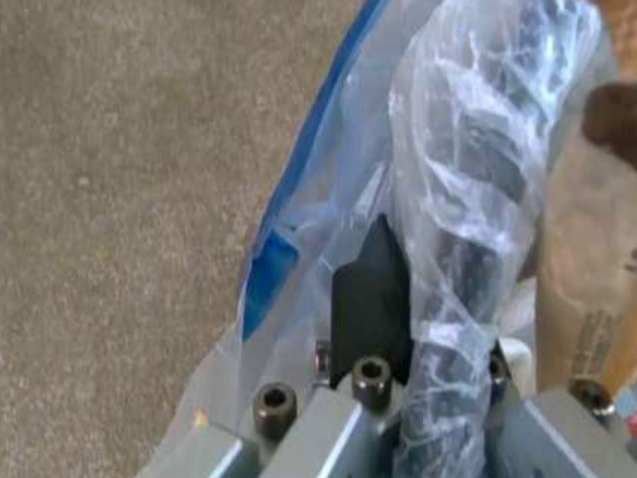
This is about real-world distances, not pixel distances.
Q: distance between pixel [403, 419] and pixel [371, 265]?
3.5 cm
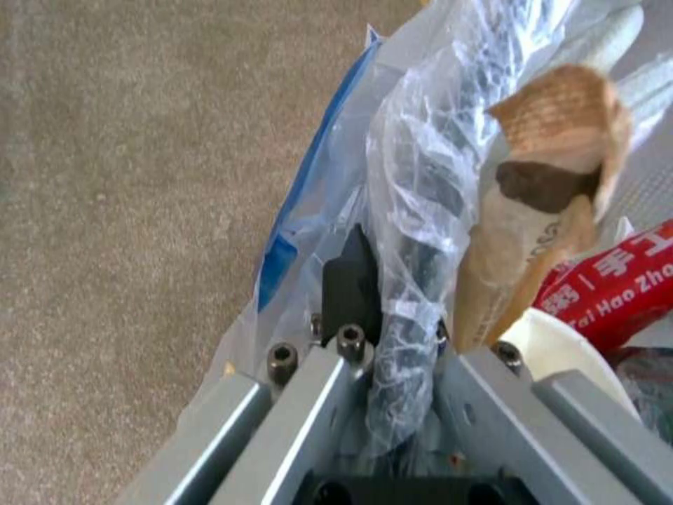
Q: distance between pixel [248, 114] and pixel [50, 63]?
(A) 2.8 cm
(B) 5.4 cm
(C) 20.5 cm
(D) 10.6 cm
(C)
